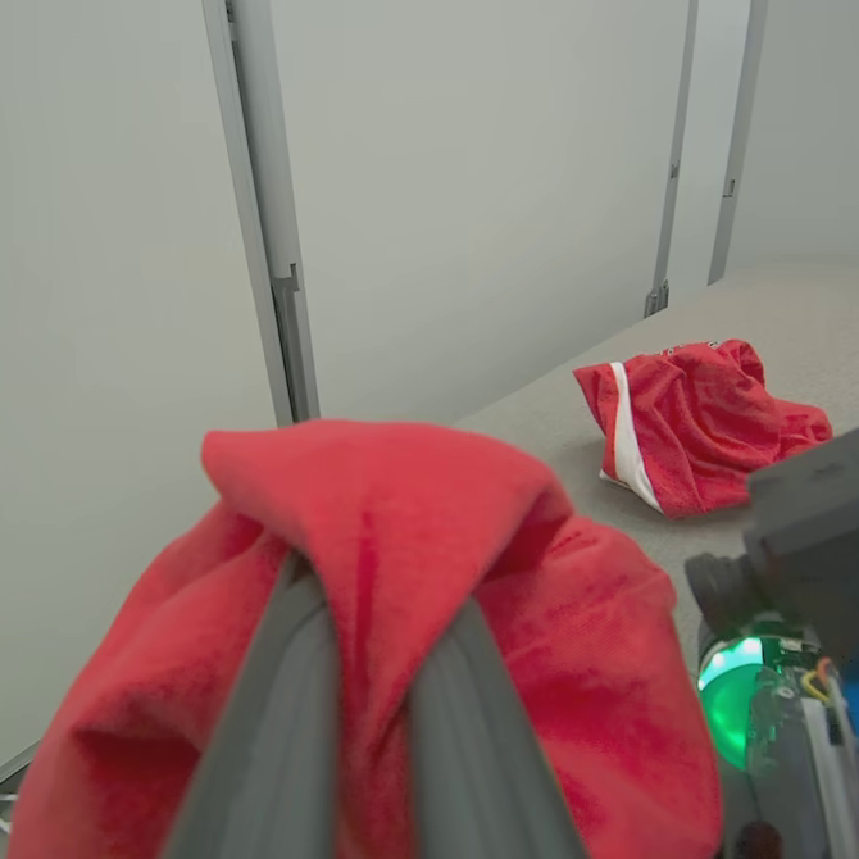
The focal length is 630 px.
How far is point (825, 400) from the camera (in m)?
0.624
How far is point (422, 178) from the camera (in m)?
0.874
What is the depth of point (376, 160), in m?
0.807
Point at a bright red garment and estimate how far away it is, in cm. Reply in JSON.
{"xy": [698, 427], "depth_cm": 47.3}
